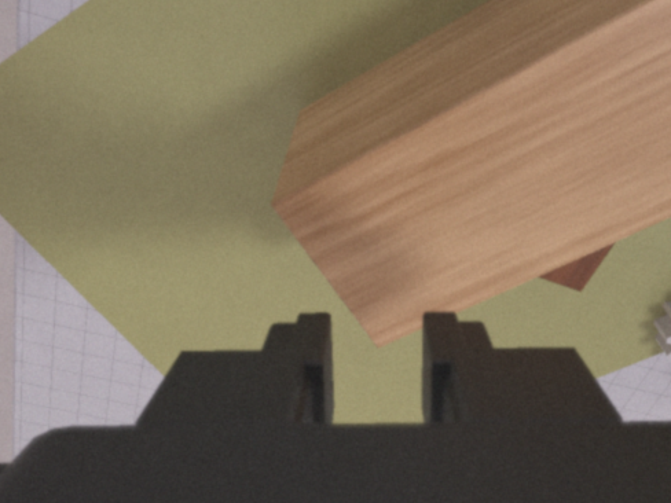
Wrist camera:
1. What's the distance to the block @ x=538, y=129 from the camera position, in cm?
13.0 centimetres
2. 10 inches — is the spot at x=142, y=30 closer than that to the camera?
Yes
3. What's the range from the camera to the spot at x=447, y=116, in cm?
12.9 centimetres
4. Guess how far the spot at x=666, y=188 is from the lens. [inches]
5.3 inches
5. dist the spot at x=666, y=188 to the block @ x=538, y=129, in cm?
3.5 centimetres
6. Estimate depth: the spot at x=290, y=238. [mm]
230 millimetres
